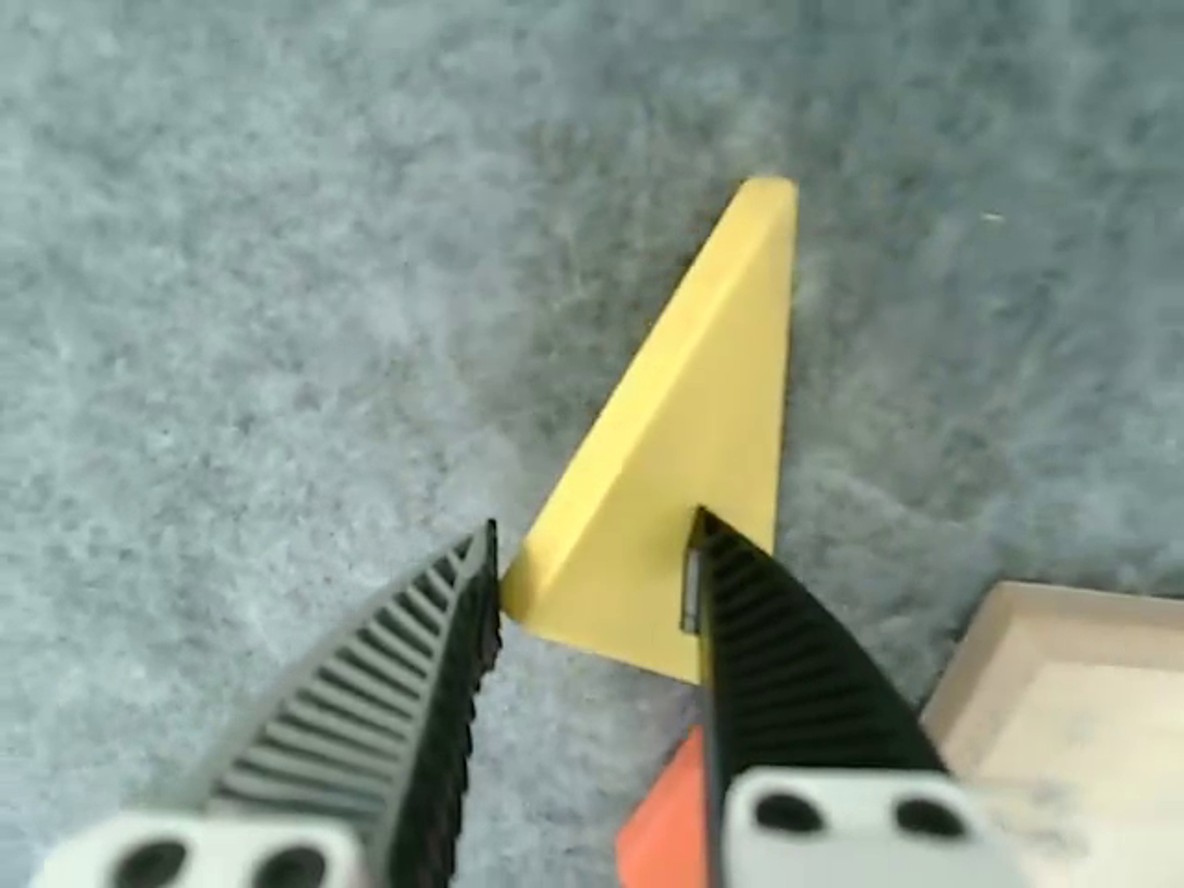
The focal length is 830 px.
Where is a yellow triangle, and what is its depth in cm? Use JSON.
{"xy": [685, 435], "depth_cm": 11.5}
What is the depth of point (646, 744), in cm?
16.5
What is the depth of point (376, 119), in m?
0.103
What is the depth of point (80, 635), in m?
0.147
